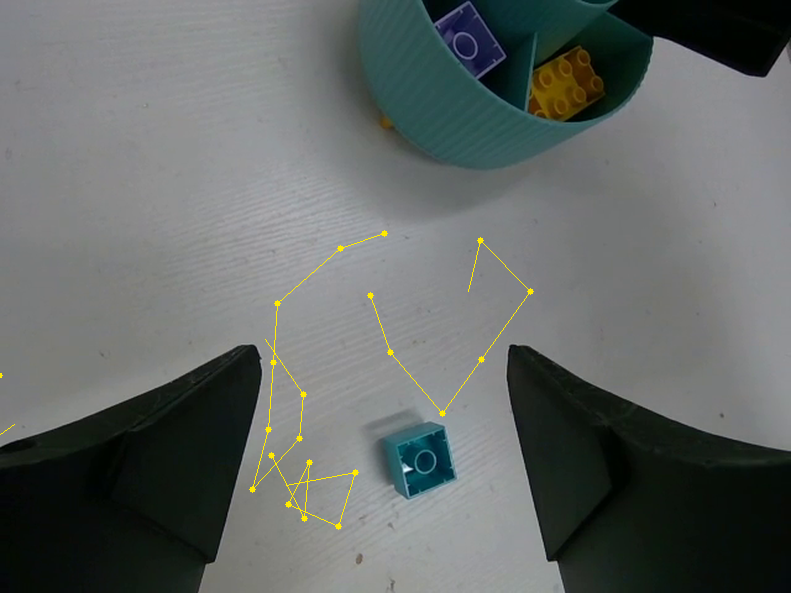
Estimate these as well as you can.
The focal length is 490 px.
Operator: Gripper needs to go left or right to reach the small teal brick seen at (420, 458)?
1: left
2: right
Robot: 2
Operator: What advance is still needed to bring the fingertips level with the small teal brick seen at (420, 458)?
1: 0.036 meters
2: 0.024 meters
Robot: 2
